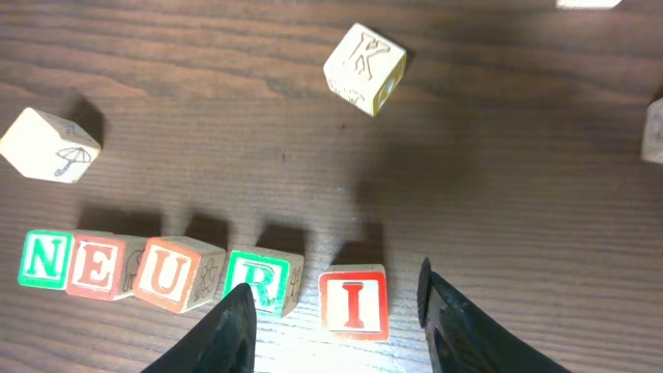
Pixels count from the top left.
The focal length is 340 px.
> On a centred gripper, which side is a bumper pad against the green-lettered cube seen at (47,248) least needed, right or left?
right
> Reading the photo left to right like a line of English text, do you come to the green-lettered cube seen at (47,248) after or before the photo's centre?
before
